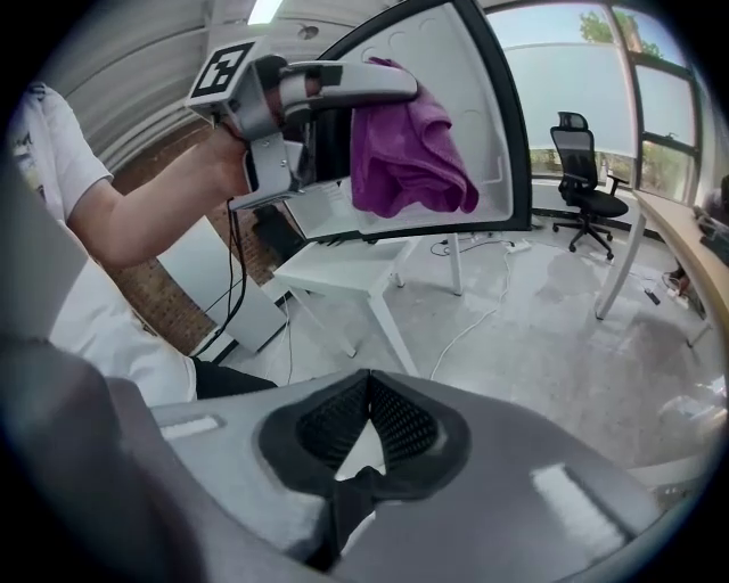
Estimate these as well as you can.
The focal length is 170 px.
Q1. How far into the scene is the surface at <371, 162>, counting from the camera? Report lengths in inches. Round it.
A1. Roughly 5 in.

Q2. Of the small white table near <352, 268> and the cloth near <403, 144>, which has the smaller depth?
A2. The cloth.

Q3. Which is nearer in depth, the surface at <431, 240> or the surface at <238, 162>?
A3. The surface at <238, 162>.

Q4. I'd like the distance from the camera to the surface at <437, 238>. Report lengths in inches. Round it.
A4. Roughly 59 in.

